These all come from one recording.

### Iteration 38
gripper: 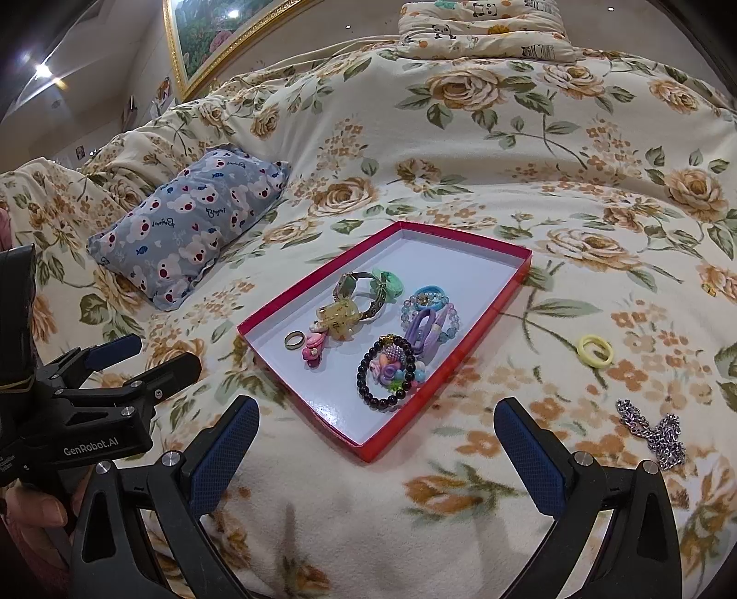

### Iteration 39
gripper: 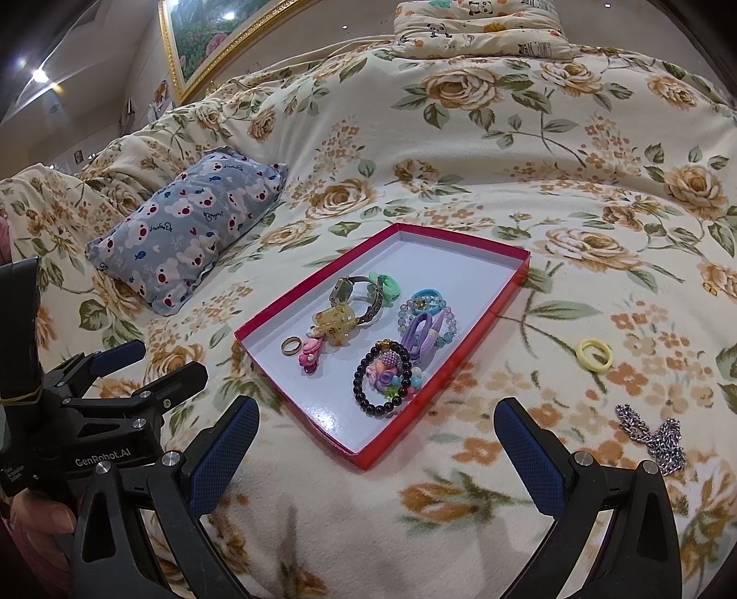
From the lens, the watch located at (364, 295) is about 14in away.
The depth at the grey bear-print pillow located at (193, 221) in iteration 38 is 22in.
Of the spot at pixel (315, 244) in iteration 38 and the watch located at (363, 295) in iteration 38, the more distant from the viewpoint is the spot at pixel (315, 244) in iteration 38.
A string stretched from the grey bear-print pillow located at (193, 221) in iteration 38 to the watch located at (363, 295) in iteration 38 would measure 20in.
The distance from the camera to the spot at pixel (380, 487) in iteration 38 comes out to 6in.
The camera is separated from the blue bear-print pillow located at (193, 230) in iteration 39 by 22in.
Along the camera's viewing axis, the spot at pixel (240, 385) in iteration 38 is 10in out.
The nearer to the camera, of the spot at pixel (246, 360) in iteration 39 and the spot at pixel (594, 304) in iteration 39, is the spot at pixel (594, 304) in iteration 39.
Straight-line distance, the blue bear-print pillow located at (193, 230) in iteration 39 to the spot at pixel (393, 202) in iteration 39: 19in.
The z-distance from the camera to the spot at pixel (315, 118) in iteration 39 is 24in.
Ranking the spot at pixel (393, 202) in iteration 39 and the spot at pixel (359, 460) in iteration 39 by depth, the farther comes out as the spot at pixel (393, 202) in iteration 39.
